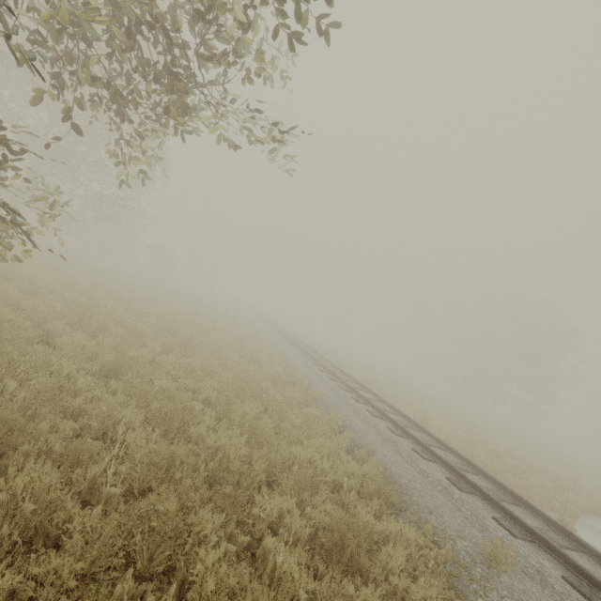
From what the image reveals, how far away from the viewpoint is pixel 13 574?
2.53 metres

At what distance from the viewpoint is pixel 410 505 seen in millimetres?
5699

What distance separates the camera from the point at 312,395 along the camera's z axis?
32.9 ft

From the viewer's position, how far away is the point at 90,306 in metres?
10.4

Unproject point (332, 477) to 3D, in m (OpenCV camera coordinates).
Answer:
(0.61, 3.32, 5.64)

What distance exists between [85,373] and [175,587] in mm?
4578

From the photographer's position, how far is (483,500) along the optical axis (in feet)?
21.7

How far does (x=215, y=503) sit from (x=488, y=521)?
5.36 m

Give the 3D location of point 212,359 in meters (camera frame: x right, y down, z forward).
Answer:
(-2.90, 1.94, 9.93)

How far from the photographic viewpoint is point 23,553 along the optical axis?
2699mm

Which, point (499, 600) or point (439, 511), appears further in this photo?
point (439, 511)

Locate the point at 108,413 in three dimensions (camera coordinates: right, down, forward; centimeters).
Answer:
(-294, 173, 461)

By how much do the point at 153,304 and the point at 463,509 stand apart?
1511 centimetres

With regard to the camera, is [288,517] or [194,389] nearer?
[288,517]

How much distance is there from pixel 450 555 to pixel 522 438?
2685 cm

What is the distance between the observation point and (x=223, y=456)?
183 inches

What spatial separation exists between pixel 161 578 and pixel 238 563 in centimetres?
88

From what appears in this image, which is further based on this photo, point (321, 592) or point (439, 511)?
point (439, 511)

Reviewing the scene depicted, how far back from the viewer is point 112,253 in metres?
32.2

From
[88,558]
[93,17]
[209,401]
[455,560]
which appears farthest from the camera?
[209,401]

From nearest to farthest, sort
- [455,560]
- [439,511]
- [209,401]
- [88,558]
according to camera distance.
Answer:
1. [88,558]
2. [455,560]
3. [439,511]
4. [209,401]

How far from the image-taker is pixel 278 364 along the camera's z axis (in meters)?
13.2
